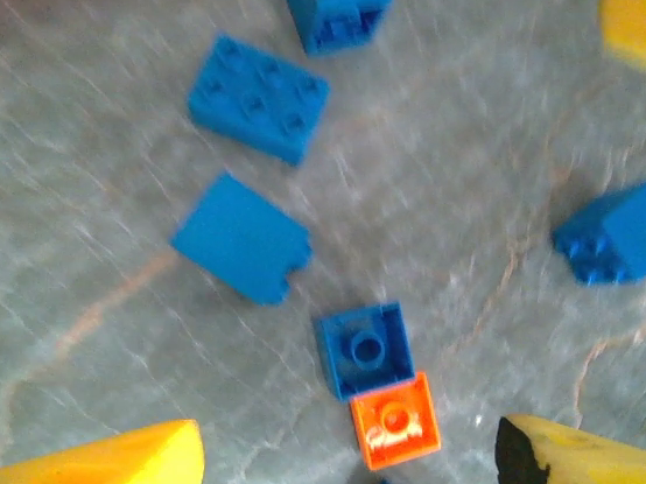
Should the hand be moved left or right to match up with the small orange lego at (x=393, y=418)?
Right
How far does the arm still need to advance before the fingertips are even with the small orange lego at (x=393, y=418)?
Around 75 mm
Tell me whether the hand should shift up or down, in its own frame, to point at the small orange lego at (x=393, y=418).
Down
